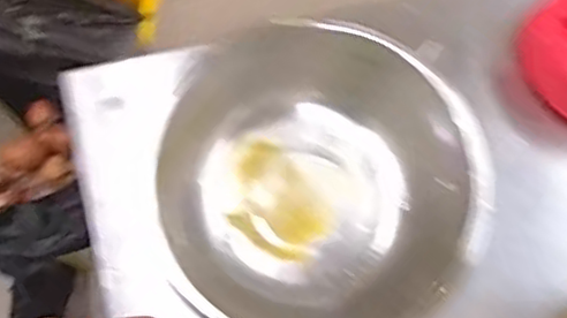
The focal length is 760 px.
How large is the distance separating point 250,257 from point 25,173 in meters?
0.60

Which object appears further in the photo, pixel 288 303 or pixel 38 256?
pixel 38 256

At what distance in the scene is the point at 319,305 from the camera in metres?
0.53

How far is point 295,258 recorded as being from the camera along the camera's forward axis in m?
0.54

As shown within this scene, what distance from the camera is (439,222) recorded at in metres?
0.49

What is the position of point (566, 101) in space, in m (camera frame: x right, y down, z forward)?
(0.211, -0.043, 0.593)

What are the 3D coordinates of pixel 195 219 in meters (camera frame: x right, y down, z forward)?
(-0.062, 0.042, 0.530)

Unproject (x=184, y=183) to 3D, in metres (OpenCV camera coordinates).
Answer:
(-0.069, 0.017, 0.528)

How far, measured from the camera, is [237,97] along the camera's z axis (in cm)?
52.6

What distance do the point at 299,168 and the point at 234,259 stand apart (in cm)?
8.0

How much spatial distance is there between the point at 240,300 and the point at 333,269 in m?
0.07

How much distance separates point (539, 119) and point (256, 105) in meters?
0.22

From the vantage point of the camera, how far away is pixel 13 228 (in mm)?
839

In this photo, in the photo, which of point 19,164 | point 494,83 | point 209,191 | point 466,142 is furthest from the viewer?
point 19,164

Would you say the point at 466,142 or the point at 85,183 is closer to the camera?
the point at 466,142

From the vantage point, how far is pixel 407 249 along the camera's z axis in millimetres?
507

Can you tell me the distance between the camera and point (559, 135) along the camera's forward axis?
0.60 meters

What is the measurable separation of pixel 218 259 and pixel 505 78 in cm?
26.0

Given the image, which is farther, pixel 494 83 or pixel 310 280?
pixel 494 83

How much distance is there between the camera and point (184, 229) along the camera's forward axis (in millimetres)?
527

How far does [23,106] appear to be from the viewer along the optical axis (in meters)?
1.03

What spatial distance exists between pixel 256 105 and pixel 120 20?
0.42 m

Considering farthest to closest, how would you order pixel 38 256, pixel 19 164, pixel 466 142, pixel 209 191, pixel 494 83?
1. pixel 19 164
2. pixel 38 256
3. pixel 494 83
4. pixel 209 191
5. pixel 466 142
